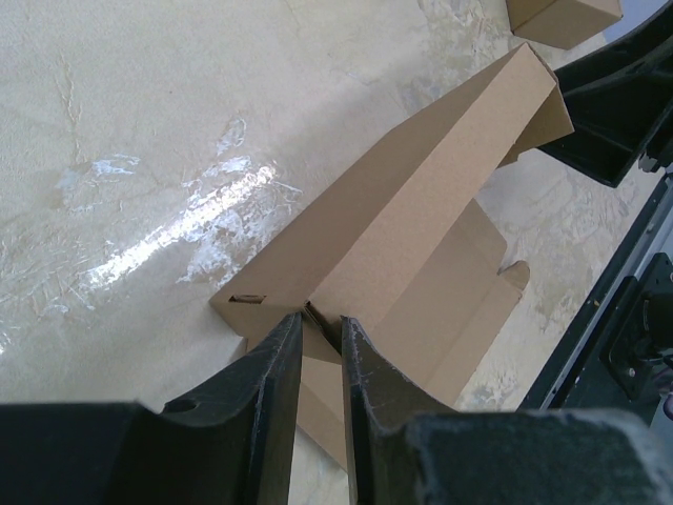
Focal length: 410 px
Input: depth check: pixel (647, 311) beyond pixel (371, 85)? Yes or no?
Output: Yes
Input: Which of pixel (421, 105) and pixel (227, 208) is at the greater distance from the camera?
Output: Pixel (421, 105)
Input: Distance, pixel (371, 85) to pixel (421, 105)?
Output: 52 millimetres
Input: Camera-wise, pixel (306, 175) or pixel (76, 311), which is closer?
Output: Pixel (76, 311)
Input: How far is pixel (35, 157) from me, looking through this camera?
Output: 217 millimetres
